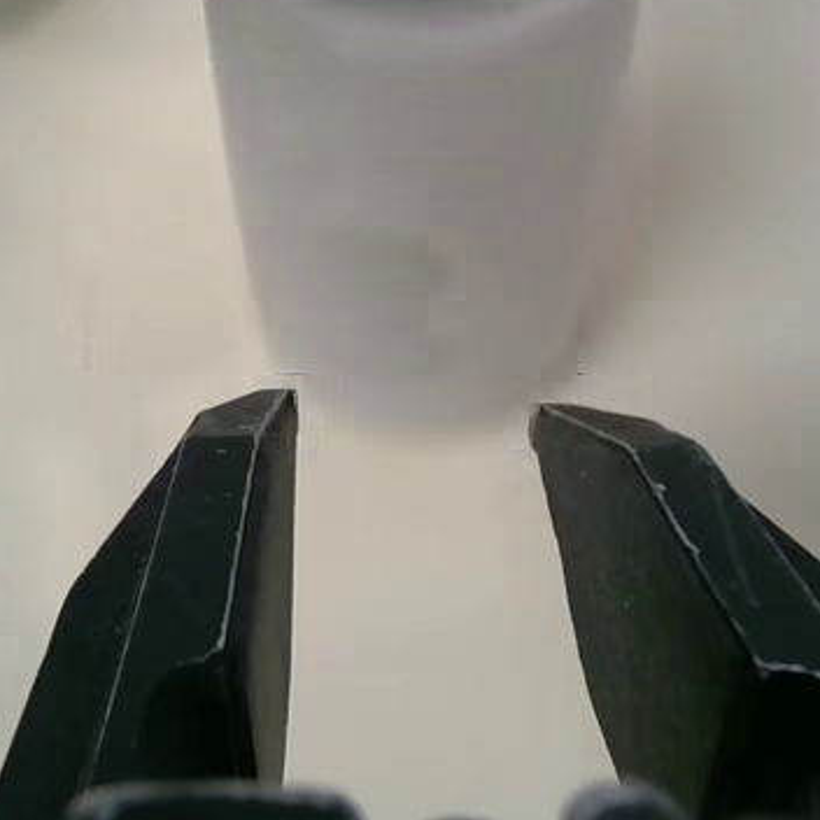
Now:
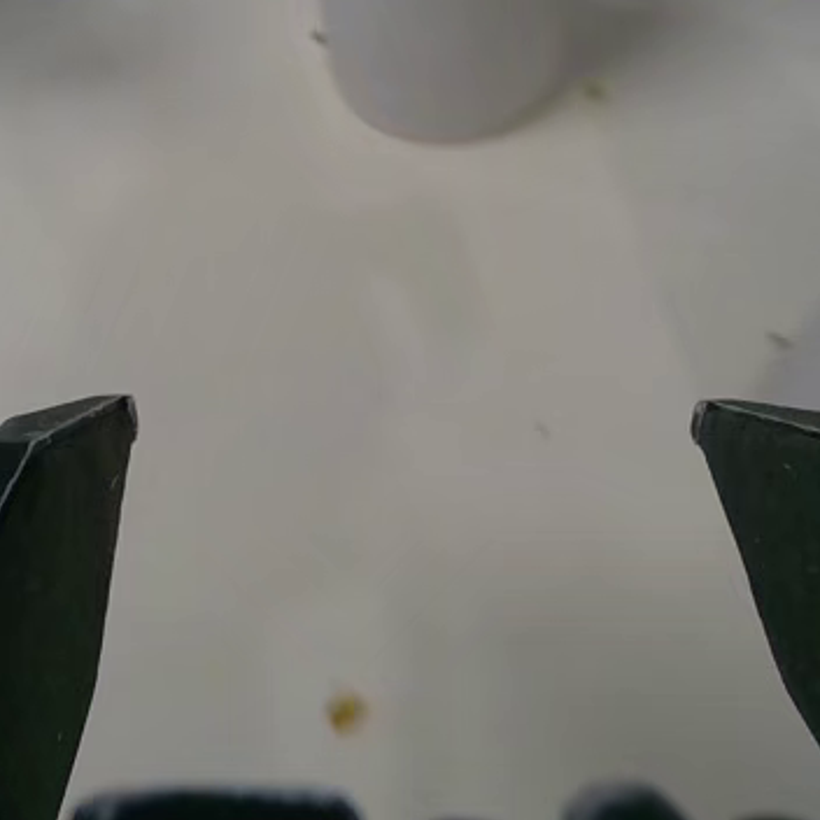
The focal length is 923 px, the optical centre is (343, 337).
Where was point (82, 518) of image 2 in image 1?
on the gripper
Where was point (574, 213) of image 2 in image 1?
[95, 62]
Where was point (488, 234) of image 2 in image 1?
[10, 103]
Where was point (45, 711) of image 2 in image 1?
on the gripper
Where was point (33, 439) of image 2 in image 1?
on the gripper
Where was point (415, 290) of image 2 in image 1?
out of view
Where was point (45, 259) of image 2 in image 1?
out of view
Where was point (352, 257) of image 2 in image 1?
out of view
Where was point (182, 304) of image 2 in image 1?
out of view
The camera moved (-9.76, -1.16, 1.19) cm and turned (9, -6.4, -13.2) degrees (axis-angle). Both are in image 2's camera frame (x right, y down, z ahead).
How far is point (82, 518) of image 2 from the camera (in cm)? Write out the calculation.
Match in image 1: it moves with the camera, so can't triangulate
Estimated depth ≈ 8.5 cm
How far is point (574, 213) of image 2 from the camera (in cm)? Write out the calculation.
Match in image 1: (95, 62)
Lens distortion: small
Without the rotation = (95, 62) rotated by (-9, 6.4, 13.2) degrees = (258, 182)
Shift in x = 258 − 574 = -316 px
Pixels from centre = 258 − 343 = -85 px
Depth = (focal length × move right − pixels from centre × move ahead) ÷ shift = (923 × (-9.76) − (-85) × 1.19) ÷ (-316) = (-9008.48 − (-101.15)) ÷ (-316) = -8907.33 ÷ (-316) = 28.2 cm
